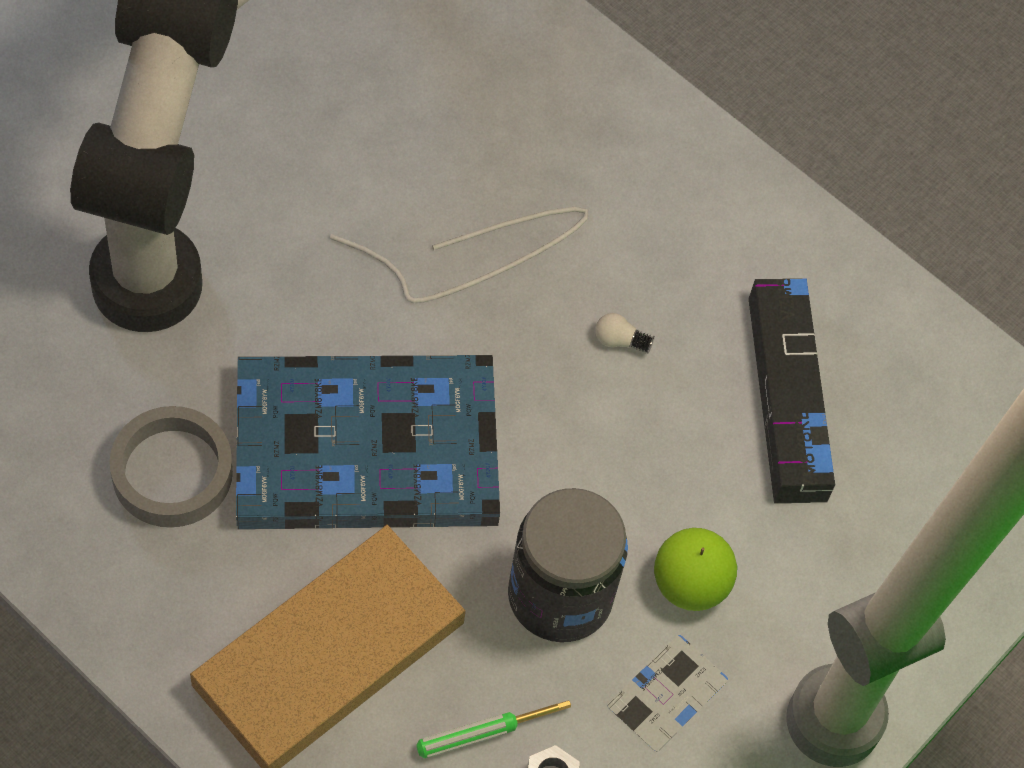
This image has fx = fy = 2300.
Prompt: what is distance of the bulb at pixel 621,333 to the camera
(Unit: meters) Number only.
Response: 1.93

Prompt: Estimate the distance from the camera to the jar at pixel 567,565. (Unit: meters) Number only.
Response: 1.72

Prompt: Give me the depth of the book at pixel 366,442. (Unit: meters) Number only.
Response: 1.86

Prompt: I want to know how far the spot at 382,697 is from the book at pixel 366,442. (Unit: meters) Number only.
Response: 0.21

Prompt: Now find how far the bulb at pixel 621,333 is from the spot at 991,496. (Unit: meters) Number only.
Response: 0.61

